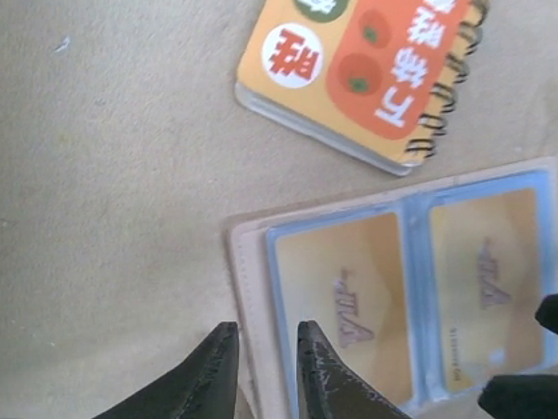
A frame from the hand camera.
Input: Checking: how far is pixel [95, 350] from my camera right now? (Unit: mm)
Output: 185 millimeters.
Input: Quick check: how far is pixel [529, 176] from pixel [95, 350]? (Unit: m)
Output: 0.201 meters.
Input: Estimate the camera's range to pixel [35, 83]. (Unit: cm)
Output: 17.3 centimeters.
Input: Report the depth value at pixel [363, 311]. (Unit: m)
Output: 0.217 meters.
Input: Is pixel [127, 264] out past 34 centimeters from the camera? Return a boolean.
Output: False
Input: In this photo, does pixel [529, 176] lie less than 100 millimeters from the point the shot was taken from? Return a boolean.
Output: False
